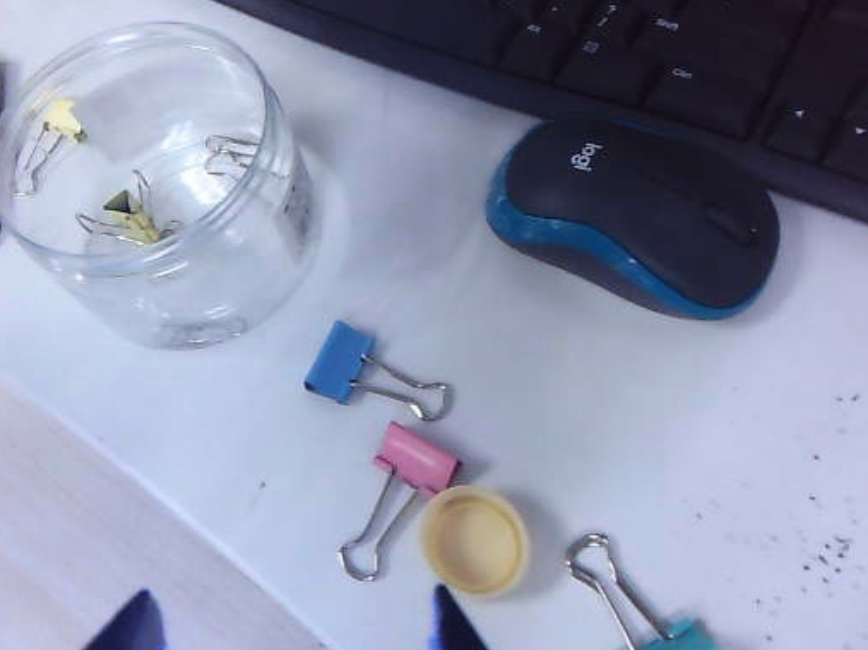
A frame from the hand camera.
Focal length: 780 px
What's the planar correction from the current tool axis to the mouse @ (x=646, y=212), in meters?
right 0.093, then down 0.026
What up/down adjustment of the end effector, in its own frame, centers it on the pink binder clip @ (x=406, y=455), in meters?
down 0.095
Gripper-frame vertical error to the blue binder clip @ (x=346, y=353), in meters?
down 0.078
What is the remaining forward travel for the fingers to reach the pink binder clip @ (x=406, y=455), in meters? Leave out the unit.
0.126
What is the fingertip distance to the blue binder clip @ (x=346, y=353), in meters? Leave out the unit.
0.177
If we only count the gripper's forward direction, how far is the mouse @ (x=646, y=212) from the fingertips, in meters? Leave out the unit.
0.167
